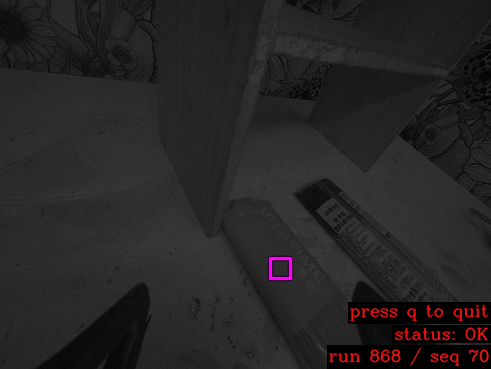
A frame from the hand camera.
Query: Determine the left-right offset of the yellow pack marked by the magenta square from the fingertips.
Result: right 3.3 cm
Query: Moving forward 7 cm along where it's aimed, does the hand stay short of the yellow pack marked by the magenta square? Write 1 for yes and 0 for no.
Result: 1
